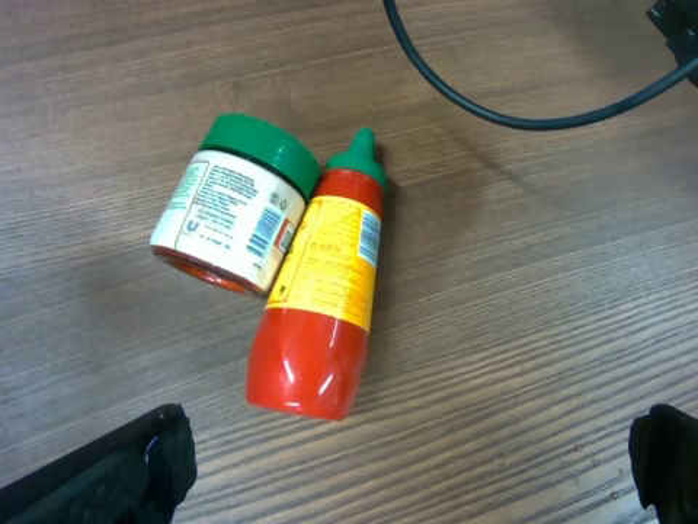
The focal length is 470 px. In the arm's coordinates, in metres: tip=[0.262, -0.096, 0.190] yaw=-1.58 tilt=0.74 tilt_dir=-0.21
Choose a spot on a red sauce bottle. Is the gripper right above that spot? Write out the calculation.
Red sauce bottle: at (307, 358)
Where the gripper would land: (355, 402)
Gap right in the picture ≈ -0.028 m
Gap up in the picture ≈ 0.022 m
Picture right, in the arm's axes = (cos(yaw), sin(yaw)) = (cos(-1.58), sin(-1.58)) = (-0.009, -1.000)
Picture up, in the arm's axes = (-sin(yaw), cos(yaw)) = (1.000, -0.009)
Move = gap right × picture right + gap up × picture up = -0.028 × (-0.009, -1.000) + 0.022 × (1.000, -0.009) = (0.022, 0.028) m
Target = tip + move = (0.262, -0.096) + (0.022, 0.028) = (0.284, -0.068) m
Distance to move = √(0.022² + 0.028²) = 0.036 m
Lined up (within 0.02 m)? 0.036 ≥ 0.02, so no
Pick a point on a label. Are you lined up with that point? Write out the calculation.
Label: at (326, 278)
Where the gripper would land: (355, 402)
Gap right in the picture ≈ -0.021 m
Gap up in the picture ≈ 0.063 m
Picture right, in the arm's axes = (cos(yaw), sin(yaw)) = (cos(-1.58), sin(-1.58)) = (-0.009, -1.000)
Picture up, in the arm's axes = (-sin(yaw), cos(yaw)) = (1.000, -0.009)
Move = gap right × picture right + gap up × picture up = -0.021 × (-0.009, -1.000) + 0.063 × (1.000, -0.009) = (0.063, 0.020) m
Target = tip + move = (0.262, -0.096) + (0.063, 0.020) = (0.325, -0.076) m
Distance to move = √(0.063² + 0.020²) = 0.066 m
Lined up (within 0.02 m)? 0.066 ≥ 0.02, so no
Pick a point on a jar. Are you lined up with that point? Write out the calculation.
Jar: at (242, 194)
Where the gripper would land: (355, 402)
Gap right in the picture ≈ -0.066 m
Gap up in the picture ≈ 0.102 m
Picture right, in the arm's axes = (cos(yaw), sin(yaw)) = (cos(-1.58), sin(-1.58)) = (-0.009, -1.000)
Picture up, in the arm's axes = (-sin(yaw), cos(yaw)) = (1.000, -0.009)
Move = gap right × picture right + gap up × picture up = -0.066 × (-0.009, -1.000) + 0.102 × (1.000, -0.009) = (0.103, 0.065) m
Target = tip + move = (0.262, -0.096) + (0.103, 0.065) = (0.365, -0.031) m
Distance to move = √(0.103² + 0.065²) = 0.122 m
Lined up (within 0.02 m)? 0.122 ≥ 0.02, so no
